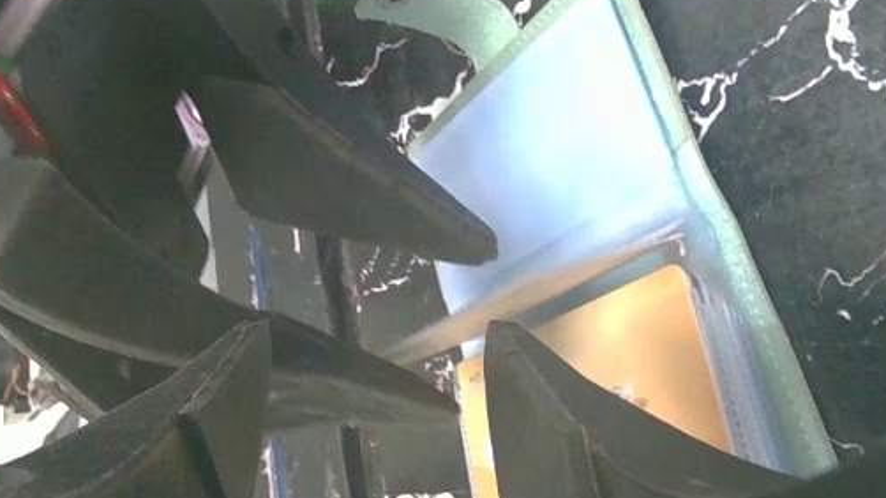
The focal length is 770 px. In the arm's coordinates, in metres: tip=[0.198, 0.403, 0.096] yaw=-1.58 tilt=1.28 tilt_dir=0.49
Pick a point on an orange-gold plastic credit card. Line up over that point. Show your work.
Orange-gold plastic credit card: pixel (625, 352)
Spot straight below the gripper: (345, 326)
Error right in the picture: about 0.011 m
Error up in the picture: about -0.006 m
Picture right, in the arm's axes = (cos(yaw), sin(yaw)) = (cos(-1.58), sin(-1.58)) = (-0.009, -1.000)
Picture up, in the arm's axes = (-sin(yaw), cos(yaw)) = (1.000, -0.009)
Move = error right * picture right + error up * picture up = 0.011 * (-0.009, -1.000) + (-0.006) * (1.000, -0.009) = (-0.006, -0.011) m
Target = tip + move = (0.198, 0.403) + (-0.006, -0.011) = (0.192, 0.392) m
Length of the move = sqrt((-0.006)^2 + (-0.011)^2) = 0.013 m
Lined up before moving (within 0.02 m)? 0.013 < 0.02, so yes
